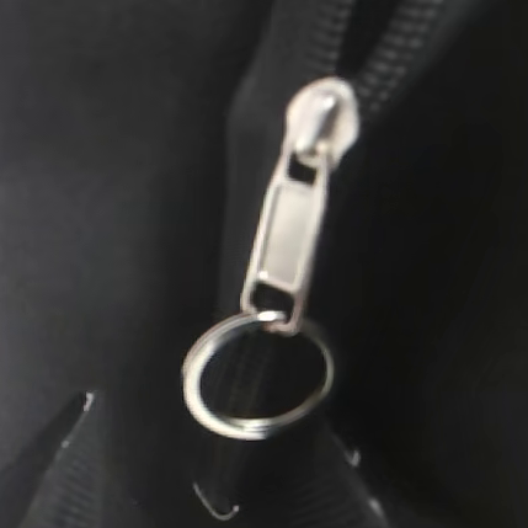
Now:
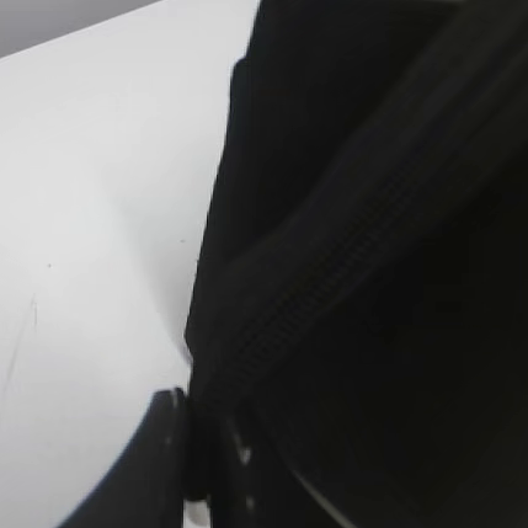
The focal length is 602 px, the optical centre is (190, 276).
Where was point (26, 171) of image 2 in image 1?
out of view
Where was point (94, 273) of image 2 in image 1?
out of view
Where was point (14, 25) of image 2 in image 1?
out of view
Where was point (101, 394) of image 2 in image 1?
out of view
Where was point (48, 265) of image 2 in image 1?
out of view
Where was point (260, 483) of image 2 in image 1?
on the gripper
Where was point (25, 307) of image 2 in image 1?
out of view
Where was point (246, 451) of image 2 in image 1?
on the gripper
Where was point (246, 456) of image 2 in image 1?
on the gripper
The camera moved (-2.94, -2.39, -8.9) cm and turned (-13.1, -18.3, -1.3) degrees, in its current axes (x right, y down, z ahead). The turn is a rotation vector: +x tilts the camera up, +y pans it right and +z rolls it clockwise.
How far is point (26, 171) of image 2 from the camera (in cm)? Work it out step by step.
Same point in image 1: out of view, so can't triangulate
Depth ≈ 30.6 cm
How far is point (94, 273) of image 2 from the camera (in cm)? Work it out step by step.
Same point in image 1: out of view, so can't triangulate
Depth ≈ 27.0 cm
